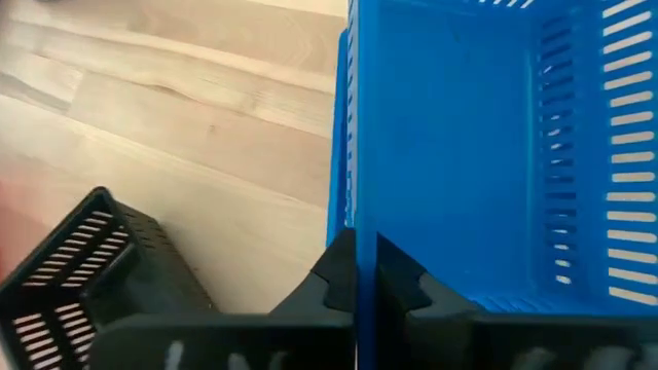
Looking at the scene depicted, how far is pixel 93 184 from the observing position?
0.916ft

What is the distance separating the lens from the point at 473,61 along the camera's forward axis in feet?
0.58

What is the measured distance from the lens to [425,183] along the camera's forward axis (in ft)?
0.57

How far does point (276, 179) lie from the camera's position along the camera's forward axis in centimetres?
23.7

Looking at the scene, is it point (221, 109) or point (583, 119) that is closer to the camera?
point (583, 119)

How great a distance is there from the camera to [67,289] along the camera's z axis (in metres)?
0.25

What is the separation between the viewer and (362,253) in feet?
0.26

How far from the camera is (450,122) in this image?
176mm

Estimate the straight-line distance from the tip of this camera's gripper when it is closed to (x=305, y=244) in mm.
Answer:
118

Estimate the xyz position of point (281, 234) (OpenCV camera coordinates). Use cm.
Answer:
(-3.0, 3.3, 22.9)

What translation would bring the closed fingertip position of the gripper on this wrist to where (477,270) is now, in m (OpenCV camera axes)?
(0.071, 0.027, 0.067)

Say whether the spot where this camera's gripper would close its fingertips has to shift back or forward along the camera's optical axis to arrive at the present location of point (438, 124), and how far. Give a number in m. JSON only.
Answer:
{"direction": "forward", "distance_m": 0.065}

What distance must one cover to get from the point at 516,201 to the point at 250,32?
228mm

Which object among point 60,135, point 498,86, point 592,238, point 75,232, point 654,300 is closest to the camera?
point 654,300

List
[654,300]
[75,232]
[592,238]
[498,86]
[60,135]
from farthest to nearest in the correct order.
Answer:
[60,135], [75,232], [498,86], [592,238], [654,300]

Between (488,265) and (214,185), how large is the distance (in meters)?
0.19

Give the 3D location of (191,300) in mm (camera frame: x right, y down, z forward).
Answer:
(-82, 70, 203)

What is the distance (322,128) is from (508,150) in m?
0.12

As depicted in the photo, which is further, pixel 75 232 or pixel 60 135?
pixel 60 135

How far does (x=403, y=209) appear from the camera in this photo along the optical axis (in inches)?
6.71

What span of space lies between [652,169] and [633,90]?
36mm

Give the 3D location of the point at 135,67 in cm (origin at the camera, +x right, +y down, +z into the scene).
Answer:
(-16.7, -10.5, 29.1)

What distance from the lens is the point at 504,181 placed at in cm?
18.0

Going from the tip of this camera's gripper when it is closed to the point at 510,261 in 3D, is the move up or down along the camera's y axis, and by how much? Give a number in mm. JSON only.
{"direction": "down", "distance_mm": 22}

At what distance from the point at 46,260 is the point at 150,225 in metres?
0.07

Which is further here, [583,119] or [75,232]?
[75,232]

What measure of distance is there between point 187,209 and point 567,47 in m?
0.26
